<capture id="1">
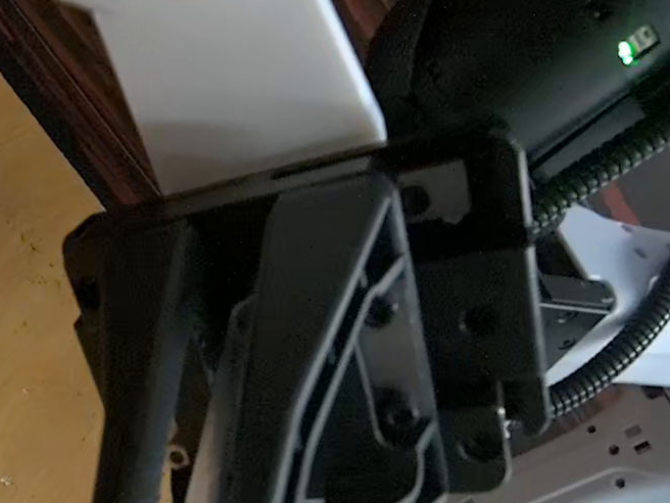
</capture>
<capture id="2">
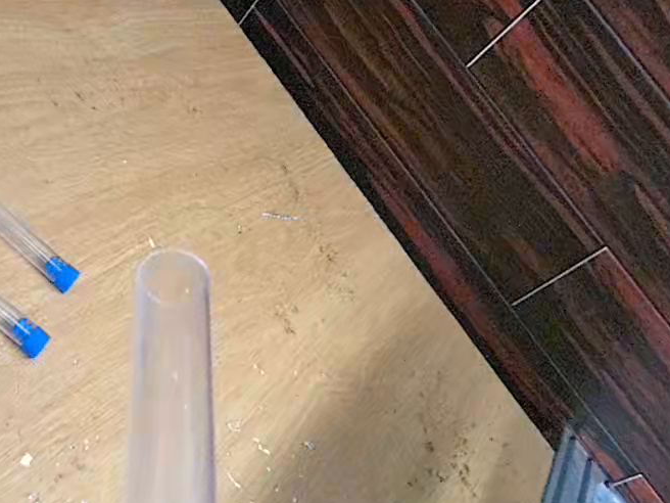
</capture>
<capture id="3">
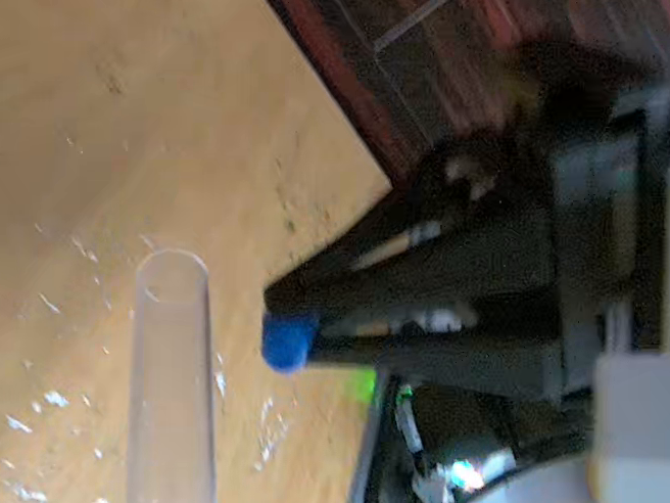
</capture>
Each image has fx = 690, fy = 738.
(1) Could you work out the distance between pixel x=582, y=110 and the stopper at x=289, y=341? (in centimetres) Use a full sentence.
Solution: The 3D distance between pixel x=582, y=110 and the stopper at x=289, y=341 comes to 9.7 centimetres.
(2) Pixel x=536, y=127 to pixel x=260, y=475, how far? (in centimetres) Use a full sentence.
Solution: The 3D distance between pixel x=536, y=127 and pixel x=260, y=475 comes to 26.1 centimetres.
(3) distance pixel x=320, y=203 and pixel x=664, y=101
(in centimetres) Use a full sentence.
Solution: As the crow flies, pixel x=320, y=203 to pixel x=664, y=101 is 41.4 centimetres.
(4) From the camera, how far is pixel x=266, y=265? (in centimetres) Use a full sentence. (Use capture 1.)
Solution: The z-distance from the camera to pixel x=266, y=265 is 11.6 centimetres.
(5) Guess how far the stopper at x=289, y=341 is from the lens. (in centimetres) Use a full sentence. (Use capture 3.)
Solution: The distance between the lens and the stopper at x=289, y=341 is 22.3 centimetres.
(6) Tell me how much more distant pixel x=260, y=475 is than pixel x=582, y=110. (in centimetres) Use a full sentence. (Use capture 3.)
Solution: The difference in camera distance, pixel x=260, y=475 minus pixel x=582, y=110, is 19.5 centimetres.
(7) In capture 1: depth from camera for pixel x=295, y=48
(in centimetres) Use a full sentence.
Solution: In camera coordinates, pixel x=295, y=48 has a depth of 12.2 centimetres.
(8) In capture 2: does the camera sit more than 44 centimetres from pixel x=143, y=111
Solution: yes
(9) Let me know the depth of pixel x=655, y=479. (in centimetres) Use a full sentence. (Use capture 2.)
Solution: Seen from the camera, pixel x=655, y=479 lies at a depth of 84.4 centimetres.
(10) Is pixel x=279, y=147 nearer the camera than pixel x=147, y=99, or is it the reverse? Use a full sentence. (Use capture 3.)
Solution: Comparing pixel x=279, y=147 and pixel x=147, y=99, the smaller distance from the camera belongs to pixel x=147, y=99.
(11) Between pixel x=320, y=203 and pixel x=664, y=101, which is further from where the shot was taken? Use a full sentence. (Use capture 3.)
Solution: Measured from the camera, the farther of pixel x=664, y=101 and pixel x=320, y=203 is pixel x=320, y=203.
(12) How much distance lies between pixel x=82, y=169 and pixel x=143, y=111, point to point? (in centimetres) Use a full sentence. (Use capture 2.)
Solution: The direct distance between pixel x=82, y=169 and pixel x=143, y=111 works out to 12.1 centimetres.
